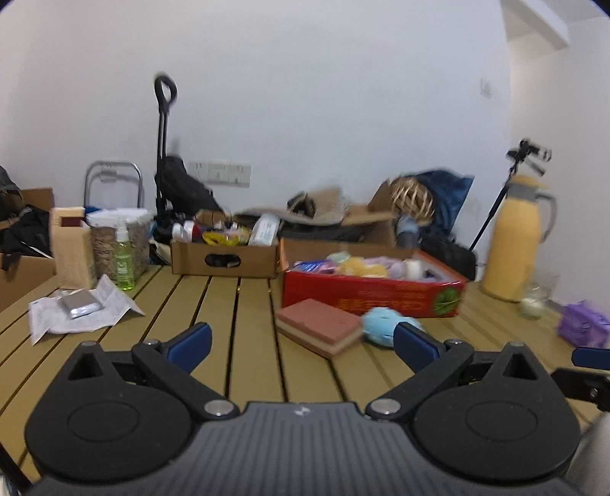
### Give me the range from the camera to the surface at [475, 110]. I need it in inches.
45 in

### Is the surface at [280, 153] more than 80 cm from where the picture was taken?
yep

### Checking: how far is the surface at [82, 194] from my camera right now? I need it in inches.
38 in

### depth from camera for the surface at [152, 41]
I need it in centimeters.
84 cm

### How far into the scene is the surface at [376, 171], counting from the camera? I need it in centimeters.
116 cm

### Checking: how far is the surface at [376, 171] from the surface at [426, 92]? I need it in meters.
0.49 m

